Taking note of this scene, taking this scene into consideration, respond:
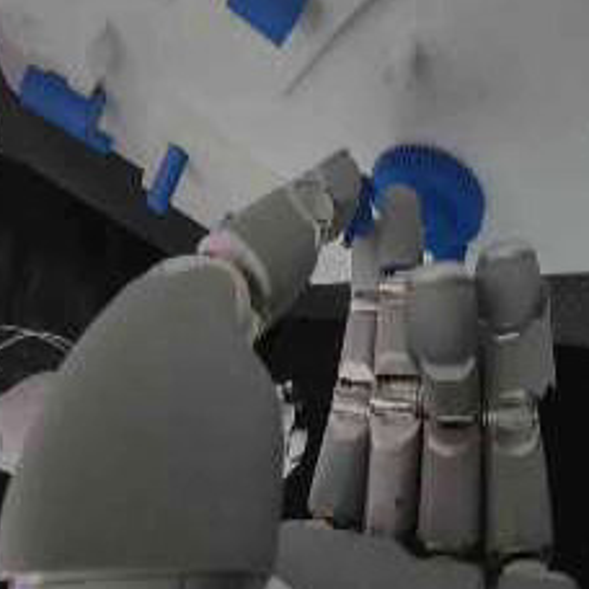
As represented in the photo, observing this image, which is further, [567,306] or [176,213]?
[176,213]

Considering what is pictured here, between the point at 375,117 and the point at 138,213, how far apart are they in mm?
469

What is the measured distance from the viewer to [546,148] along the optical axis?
0.113 m

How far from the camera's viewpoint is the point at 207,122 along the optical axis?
0.203 m

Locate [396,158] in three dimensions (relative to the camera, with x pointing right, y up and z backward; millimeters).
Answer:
(48, 52, -156)

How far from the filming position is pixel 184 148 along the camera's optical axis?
0.233 m

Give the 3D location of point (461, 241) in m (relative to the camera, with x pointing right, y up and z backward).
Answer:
(0.086, 0.023, -0.169)

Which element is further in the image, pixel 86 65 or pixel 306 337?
pixel 306 337

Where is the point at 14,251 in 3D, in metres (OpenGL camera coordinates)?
(-1.093, 0.152, -1.103)

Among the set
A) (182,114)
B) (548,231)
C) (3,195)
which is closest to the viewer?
(548,231)

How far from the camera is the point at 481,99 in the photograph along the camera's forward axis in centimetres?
11.4

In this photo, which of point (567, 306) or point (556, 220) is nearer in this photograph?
point (556, 220)

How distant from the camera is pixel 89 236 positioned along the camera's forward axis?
1146 mm

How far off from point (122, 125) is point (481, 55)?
10.35 inches

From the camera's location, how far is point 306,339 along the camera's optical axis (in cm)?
114.4

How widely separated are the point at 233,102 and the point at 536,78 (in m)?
0.143

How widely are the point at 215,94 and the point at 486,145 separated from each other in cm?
13.7

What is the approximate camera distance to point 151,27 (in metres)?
0.149

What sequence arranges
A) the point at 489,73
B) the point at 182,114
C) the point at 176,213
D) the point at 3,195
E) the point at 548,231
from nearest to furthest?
the point at 489,73 < the point at 548,231 < the point at 182,114 < the point at 176,213 < the point at 3,195

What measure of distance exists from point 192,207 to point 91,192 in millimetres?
320

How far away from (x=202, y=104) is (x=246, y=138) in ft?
0.102

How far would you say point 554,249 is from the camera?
0.508 ft

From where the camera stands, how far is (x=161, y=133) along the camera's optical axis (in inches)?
9.41
